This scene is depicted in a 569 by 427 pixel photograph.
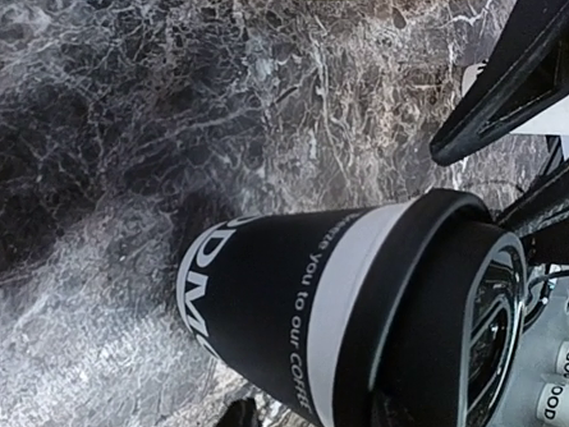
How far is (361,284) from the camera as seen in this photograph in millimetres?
99

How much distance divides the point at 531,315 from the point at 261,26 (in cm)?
45.2

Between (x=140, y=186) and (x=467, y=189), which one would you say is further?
(x=467, y=189)

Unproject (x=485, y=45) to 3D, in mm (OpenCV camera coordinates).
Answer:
(198, -164, 380)

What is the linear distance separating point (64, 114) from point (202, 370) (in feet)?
0.41

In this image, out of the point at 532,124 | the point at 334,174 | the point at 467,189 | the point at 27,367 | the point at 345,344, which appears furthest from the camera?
the point at 467,189

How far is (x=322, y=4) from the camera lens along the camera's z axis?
234 millimetres

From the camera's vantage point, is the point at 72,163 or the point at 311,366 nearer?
the point at 311,366

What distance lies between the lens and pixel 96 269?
0.16 meters

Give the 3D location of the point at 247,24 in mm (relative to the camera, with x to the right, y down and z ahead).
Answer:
(-19, -92, 201)

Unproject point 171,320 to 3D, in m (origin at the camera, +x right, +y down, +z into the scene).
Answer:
(-0.049, 0.047, 0.183)

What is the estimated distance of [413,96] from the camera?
0.29m

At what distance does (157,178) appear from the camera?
0.582 ft

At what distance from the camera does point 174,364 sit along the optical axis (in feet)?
0.61

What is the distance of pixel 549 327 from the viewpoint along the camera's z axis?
1.853ft

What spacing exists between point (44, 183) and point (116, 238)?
1.44 inches

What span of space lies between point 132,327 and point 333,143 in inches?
5.68

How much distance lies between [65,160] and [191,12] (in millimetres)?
87

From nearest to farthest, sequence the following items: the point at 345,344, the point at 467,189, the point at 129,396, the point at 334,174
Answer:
1. the point at 345,344
2. the point at 129,396
3. the point at 334,174
4. the point at 467,189

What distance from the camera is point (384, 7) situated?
0.893 feet

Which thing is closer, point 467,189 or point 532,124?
point 532,124

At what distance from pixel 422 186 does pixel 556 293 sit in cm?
44.1

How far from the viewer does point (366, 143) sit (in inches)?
10.31
